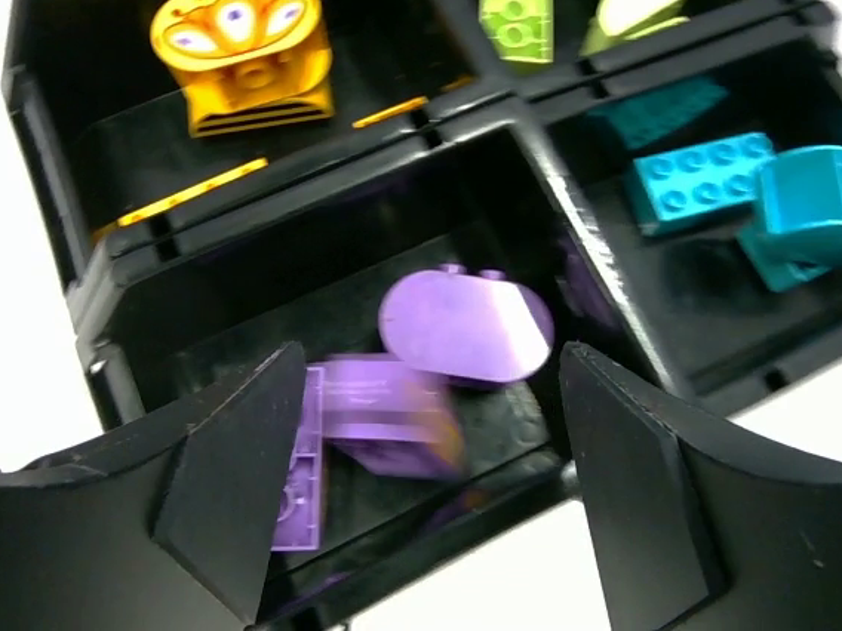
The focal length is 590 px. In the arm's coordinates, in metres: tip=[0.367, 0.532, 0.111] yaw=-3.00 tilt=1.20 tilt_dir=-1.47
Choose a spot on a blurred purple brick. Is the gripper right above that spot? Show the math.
Blurred purple brick: pixel (383, 416)
Where the gripper would land: (416, 390)
Gap right in the picture ~ -0.011 m
Gap up in the picture ~ -0.009 m
Picture right, in the arm's axes = (cos(yaw), sin(yaw)) = (cos(-3.00), sin(-3.00)) = (-0.990, -0.141)
Picture up, in the arm's axes = (-sin(yaw), cos(yaw)) = (0.141, -0.990)
Move = gap right * picture right + gap up * picture up = -0.011 * (-0.990, -0.141) + (-0.009) * (0.141, -0.990) = (0.010, 0.010) m
New position = tip + move = (0.367, 0.532) + (0.010, 0.010) = (0.377, 0.542) m
Distance to move = sqrt(0.010**2 + 0.010**2) = 0.014 m
Lined up (within 0.02 m)? 0.014 < 0.02, so yes
